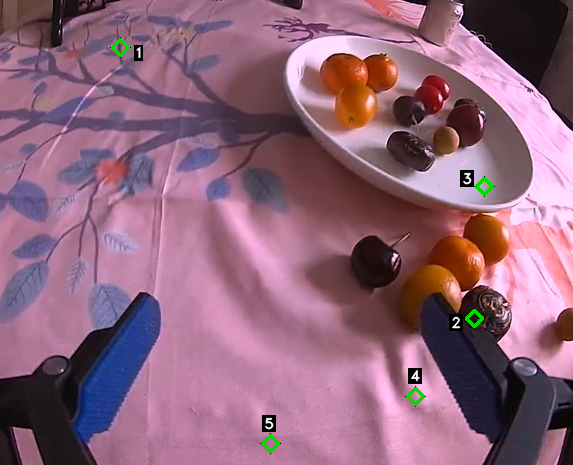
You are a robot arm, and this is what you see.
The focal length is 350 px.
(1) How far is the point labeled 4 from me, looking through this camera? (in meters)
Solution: roughly 0.166 m
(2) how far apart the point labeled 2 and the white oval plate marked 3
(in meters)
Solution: roughly 0.144 m
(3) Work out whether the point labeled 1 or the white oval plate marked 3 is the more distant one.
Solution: the point labeled 1
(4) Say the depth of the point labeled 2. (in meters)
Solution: roughly 0.182 m
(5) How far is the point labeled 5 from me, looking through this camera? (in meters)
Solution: roughly 0.143 m
